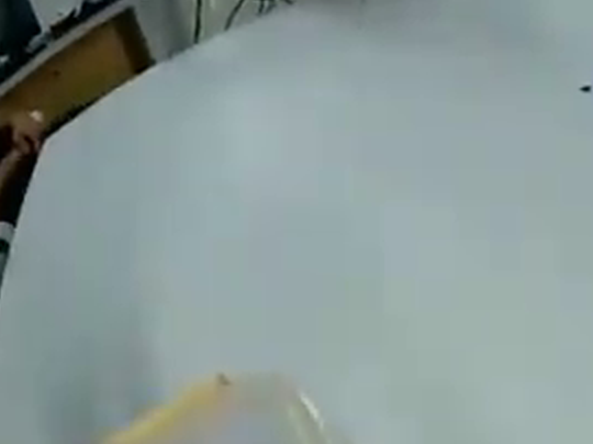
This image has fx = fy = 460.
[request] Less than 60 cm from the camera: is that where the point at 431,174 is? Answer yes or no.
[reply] yes
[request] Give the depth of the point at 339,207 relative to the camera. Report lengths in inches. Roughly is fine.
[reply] 12 in
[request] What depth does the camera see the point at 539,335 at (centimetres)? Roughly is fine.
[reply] 20 cm
